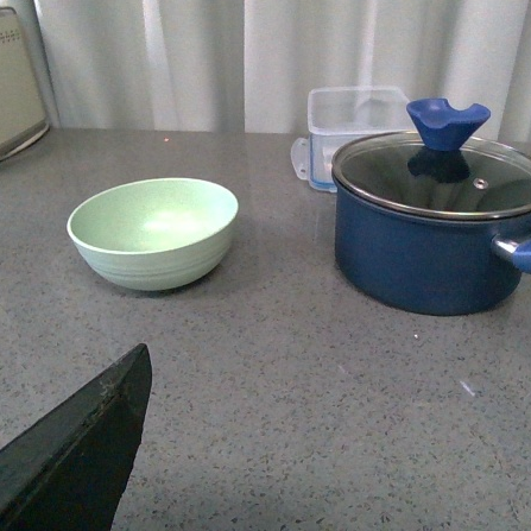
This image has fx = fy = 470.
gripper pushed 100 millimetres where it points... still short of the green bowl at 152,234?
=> yes
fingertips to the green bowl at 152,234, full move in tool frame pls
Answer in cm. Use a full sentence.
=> Using the gripper's own axes, the move from the fingertips to the green bowl at 152,234 is 14.1 centimetres left, 13.2 centimetres down and 30.3 centimetres forward.
